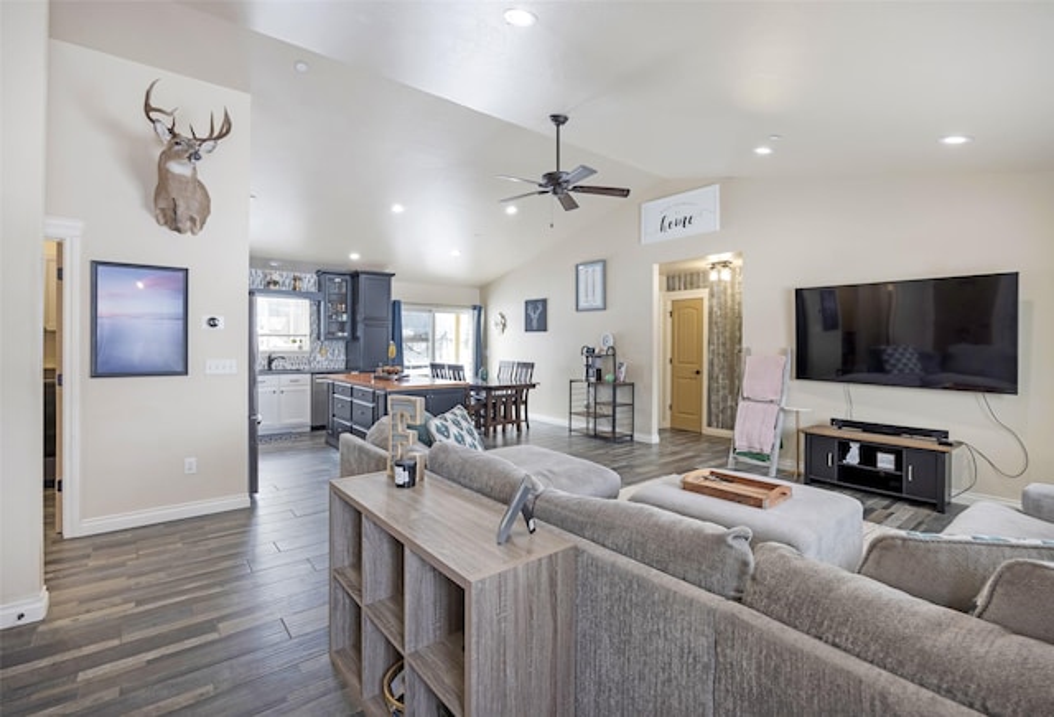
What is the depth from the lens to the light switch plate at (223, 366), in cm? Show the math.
Opposite edges: (205, 367), (237, 367)
Real size across the line of sight ≈ 24.9 cm
Size in the image = 237 - 205 = 32 px
Focal length ≈ 510 px
Distance from the camera = focal length × real size / size in the image = 510 × 24.9 / 32 = 396.8 cm
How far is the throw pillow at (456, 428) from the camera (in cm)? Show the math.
Opposite edges: (458, 404), (479, 451)
Real size across the line of sight ≈ 32.1 cm
Size in the image = √((479 - 458)² + (451 - 404)²) = 51 px
Distance from the camera = focal length × real size / size in the image = 510 × 32.1 / 51 = 321.0 cm
